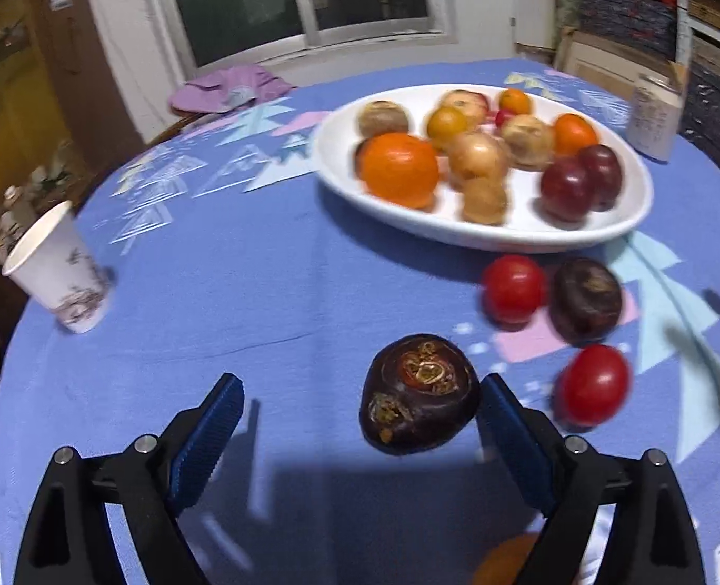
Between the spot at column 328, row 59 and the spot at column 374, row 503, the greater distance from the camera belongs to the spot at column 328, row 59.
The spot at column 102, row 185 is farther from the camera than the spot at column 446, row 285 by 22.9 cm.
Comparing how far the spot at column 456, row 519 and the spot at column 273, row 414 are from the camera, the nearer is the spot at column 456, row 519.
